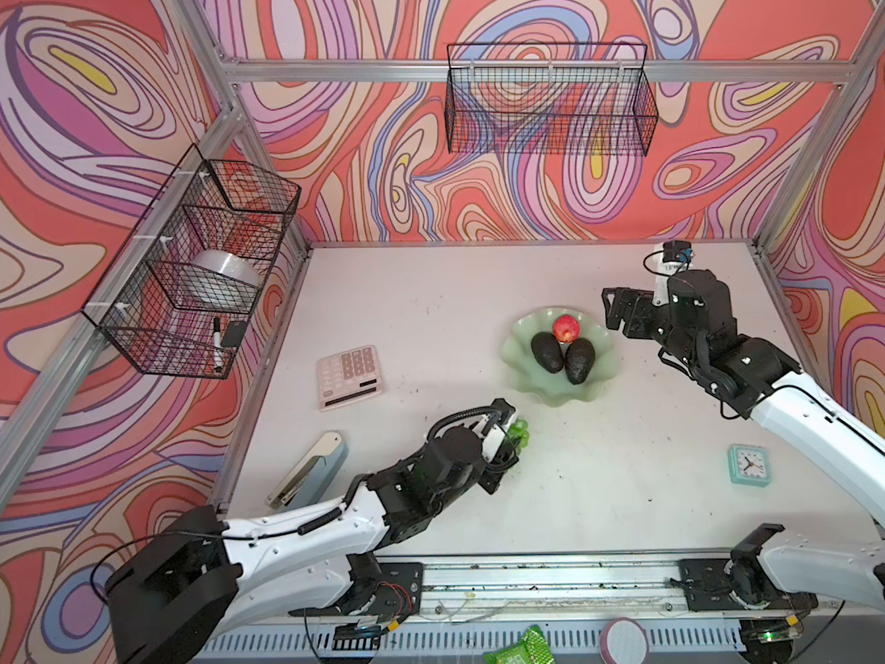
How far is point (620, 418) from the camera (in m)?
0.936
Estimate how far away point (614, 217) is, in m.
1.232
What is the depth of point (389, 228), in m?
1.238
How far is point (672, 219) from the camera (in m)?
1.239
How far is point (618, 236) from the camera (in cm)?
127.7
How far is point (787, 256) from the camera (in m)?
1.195
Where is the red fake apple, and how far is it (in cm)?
(566, 329), 98.3 cm
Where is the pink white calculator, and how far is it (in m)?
(358, 376), 0.969 m
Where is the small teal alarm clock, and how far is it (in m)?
(749, 464), 0.857 m
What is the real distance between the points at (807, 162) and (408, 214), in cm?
93.4
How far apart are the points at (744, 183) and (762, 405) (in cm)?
80.8
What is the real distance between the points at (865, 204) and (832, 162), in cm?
16.6
